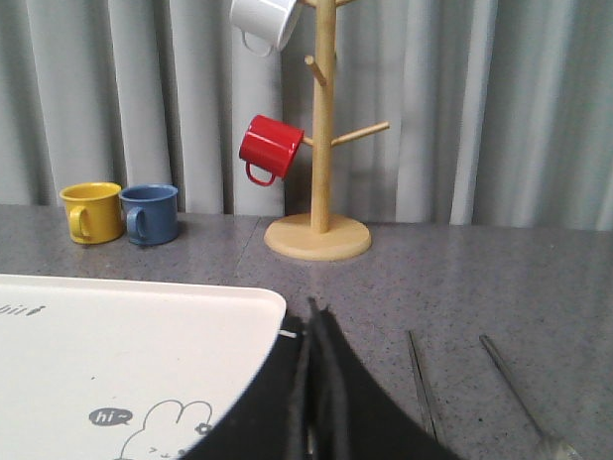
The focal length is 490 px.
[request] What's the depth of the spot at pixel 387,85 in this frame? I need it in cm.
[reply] 70.3cm.
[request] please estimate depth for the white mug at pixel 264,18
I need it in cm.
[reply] 54.8cm.
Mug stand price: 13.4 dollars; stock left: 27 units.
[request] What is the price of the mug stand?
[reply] 13.4 dollars
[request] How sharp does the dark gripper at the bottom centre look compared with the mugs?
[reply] The gripper looks blurry, while the mugs are fairly sharp.
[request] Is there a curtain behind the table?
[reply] Yes, a grey one.
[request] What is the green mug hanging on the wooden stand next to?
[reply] No green mug hangs on the stand; the coloured mug hanging there is red.
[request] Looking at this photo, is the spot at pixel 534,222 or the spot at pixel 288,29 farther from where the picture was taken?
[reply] The spot at pixel 534,222.
